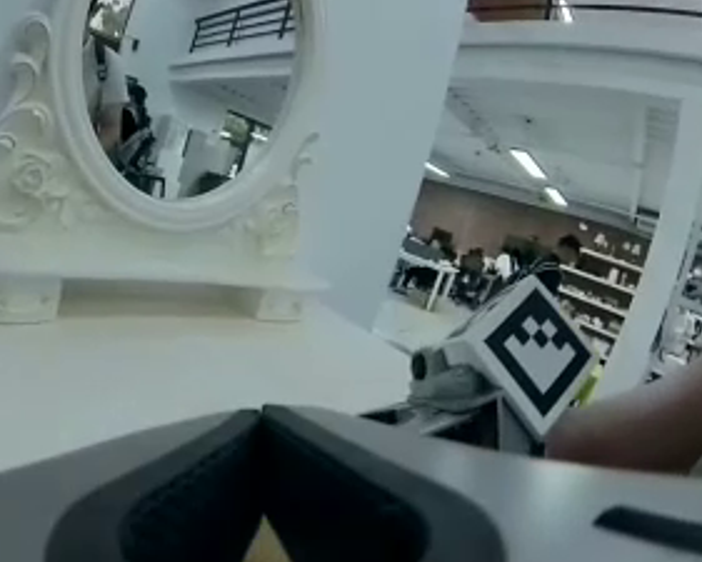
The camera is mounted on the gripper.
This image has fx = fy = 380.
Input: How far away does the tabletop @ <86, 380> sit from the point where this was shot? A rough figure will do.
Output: Relative to the camera, the tabletop @ <86, 380> sits at a depth of 14 inches.
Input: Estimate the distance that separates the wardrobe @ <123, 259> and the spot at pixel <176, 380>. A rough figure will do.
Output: I'd need a view that shows the wardrobe, and this one doesn't.
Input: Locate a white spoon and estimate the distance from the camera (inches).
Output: I don't see any white spoon in this image.
